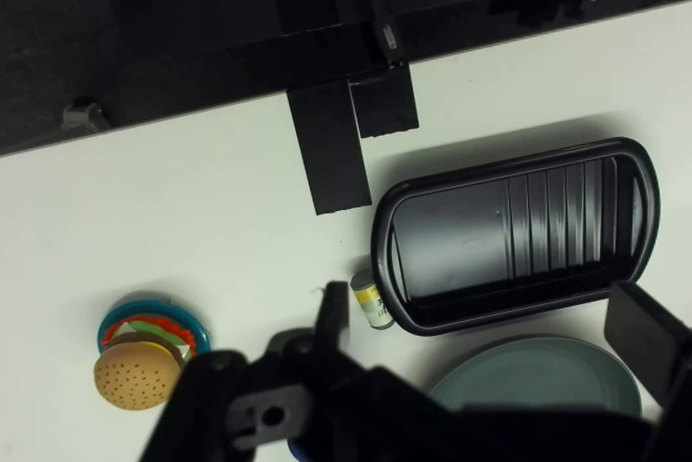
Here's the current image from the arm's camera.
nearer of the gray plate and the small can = the small can
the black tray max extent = 256 millimeters
